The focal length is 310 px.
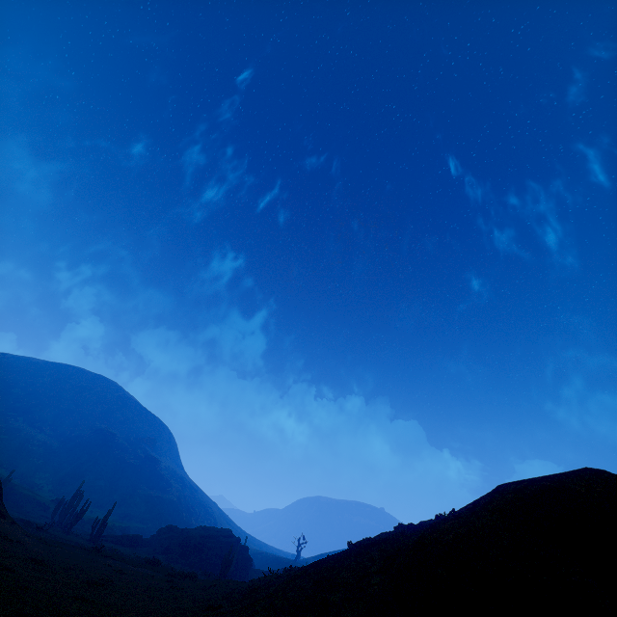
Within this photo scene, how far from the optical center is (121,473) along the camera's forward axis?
77125 mm

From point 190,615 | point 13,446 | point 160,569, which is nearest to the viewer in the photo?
point 190,615

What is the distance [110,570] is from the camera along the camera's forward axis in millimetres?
15438

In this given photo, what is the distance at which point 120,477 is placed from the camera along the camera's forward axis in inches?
2987

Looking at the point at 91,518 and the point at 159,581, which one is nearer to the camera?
the point at 159,581

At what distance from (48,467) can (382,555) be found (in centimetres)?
9130

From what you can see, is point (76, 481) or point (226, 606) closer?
point (226, 606)

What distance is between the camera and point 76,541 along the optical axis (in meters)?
28.1

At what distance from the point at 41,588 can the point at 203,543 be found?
41383 mm

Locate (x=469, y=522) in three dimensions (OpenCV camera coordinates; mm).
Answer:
(1739, 2300, 3322)

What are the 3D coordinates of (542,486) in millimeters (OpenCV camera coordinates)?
(2685, 2043, 3543)

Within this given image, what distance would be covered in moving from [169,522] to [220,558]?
3872 cm

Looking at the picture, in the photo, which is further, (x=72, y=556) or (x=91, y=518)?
(x=91, y=518)

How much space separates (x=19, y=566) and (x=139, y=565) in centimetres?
1546

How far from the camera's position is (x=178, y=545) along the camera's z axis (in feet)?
134

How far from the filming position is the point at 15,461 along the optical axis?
65.8m

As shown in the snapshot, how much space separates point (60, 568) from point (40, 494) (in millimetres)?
69614

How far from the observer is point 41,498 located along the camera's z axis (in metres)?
52.8

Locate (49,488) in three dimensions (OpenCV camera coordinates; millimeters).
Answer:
(-53516, 37173, 63781)

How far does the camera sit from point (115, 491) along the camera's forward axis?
71375 millimetres

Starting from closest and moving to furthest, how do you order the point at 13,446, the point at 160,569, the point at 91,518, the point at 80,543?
the point at 160,569
the point at 80,543
the point at 91,518
the point at 13,446

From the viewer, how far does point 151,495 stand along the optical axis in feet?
244

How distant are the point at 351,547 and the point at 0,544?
14.7m
